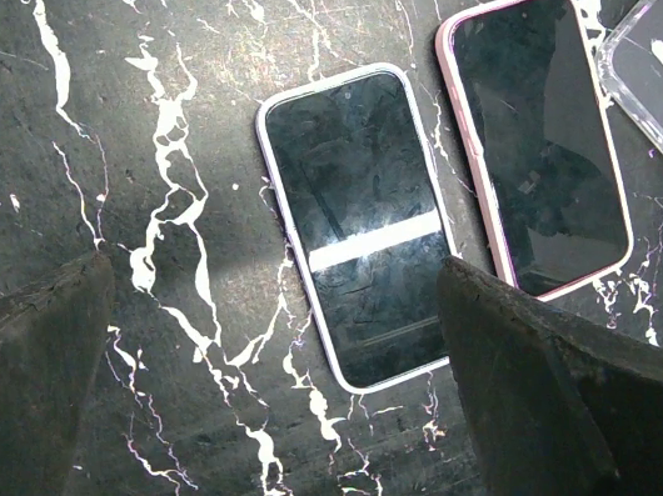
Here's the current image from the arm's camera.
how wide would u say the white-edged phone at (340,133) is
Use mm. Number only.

76

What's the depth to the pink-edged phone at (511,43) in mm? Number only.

262

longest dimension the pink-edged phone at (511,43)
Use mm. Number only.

152

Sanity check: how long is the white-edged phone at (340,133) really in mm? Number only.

151

